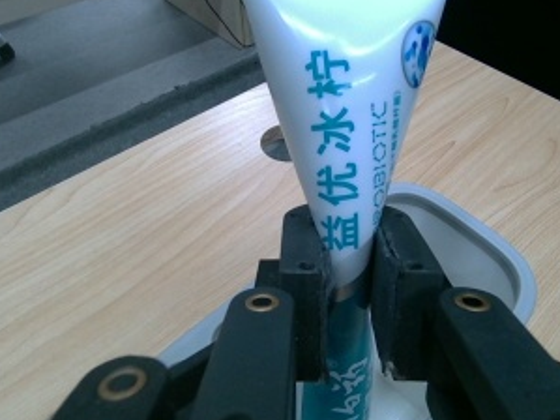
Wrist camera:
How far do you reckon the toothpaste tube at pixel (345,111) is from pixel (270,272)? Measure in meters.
0.036 meters

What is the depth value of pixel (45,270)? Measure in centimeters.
28.7 centimeters

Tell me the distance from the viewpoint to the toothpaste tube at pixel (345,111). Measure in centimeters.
7.4 centimeters

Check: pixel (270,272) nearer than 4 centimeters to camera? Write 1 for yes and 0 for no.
0

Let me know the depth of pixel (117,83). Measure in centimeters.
149.3 centimeters

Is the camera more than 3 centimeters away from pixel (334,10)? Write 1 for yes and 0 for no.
1

